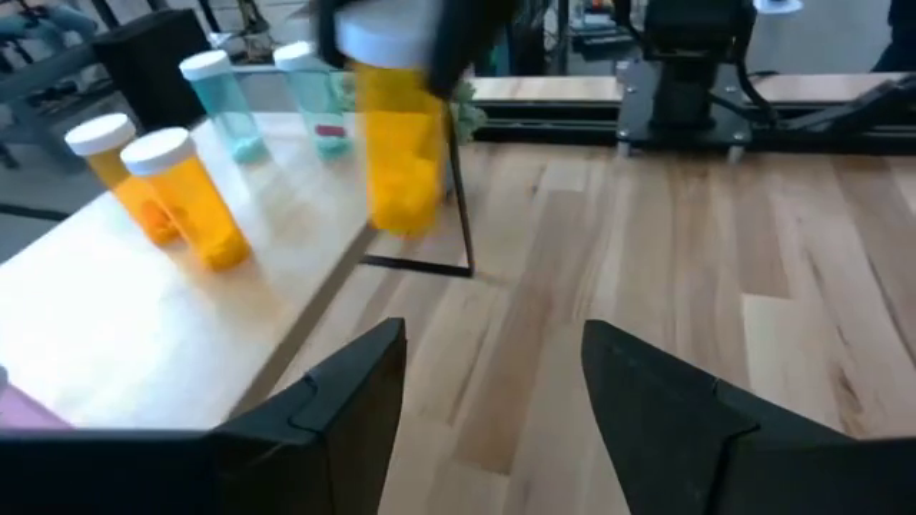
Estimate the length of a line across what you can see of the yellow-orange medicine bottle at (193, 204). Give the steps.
True size ≈ 6.4 cm
Edge pixels: (148, 135), (233, 263)
Apparent size = √((233 − 148)² + (263 − 135)²) = 154 px
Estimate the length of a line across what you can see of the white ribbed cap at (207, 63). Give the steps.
True size ≈ 2.6 cm
Edge pixels: (180, 71), (227, 59)
Apparent size = √((227 − 180)² + (71 − 59)²) = 49 px
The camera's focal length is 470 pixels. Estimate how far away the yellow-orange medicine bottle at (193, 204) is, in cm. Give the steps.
Distance from the camera = focal length × true size ÷ apparent size = 470 × 6.4 ÷ 154 = 19.5 cm
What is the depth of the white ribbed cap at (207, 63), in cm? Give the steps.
Distance from the camera = focal length × true size ÷ apparent size = 470 × 2.6 ÷ 49 = 24.9 cm
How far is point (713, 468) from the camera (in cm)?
6.2
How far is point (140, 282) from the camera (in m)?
0.217
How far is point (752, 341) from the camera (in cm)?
31.0
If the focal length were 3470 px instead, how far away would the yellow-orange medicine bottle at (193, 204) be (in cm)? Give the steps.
Distance from the camera = focal length × true size ÷ apparent size = 3470 × 6.4 ÷ 154 = 144.2 cm
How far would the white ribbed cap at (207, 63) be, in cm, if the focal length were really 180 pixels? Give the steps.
Distance from the camera = focal length × true size ÷ apparent size = 180 × 2.6 ÷ 49 = 9.6 cm
